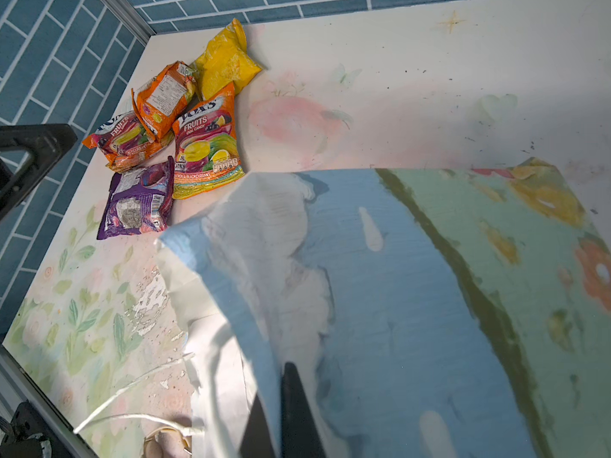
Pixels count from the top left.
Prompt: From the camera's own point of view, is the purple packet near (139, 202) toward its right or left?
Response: Left.

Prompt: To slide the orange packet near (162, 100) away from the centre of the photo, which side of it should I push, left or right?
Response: Right.

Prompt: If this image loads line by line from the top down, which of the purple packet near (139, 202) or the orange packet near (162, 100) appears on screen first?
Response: The orange packet.

